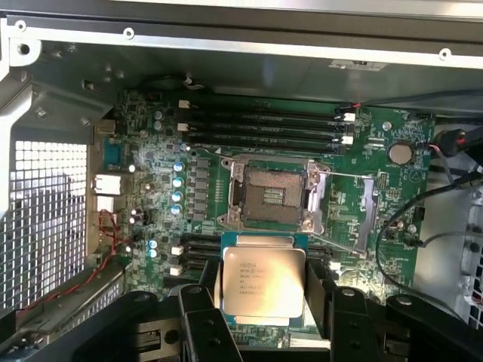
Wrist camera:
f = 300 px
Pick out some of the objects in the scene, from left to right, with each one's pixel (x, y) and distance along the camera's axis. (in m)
- black RAM slot: [169, 281], 0.300 m
- blue capacitor: [176, 210], 0.287 m
- blue capacitor: [176, 197], 0.286 m
- blue capacitor: [177, 167], 0.283 m
- blue capacitor: [178, 182], 0.285 m
- black RAM slot: [186, 237], 0.293 m
- black RAM slot: [190, 265], 0.294 m
- black RAM slot: [192, 245], 0.293 m
- black RAM slot: [192, 254], 0.294 m
- green motherboard: [204, 166], 0.284 m
- black RAM slot: [204, 139], 0.287 m
- black RAM slot: [233, 131], 0.284 m
- metal CPU socket: [258, 281], 0.143 m
- black RAM slot: [314, 125], 0.278 m
- black cable: [442, 94], 0.213 m
- black cable: [471, 179], 0.240 m

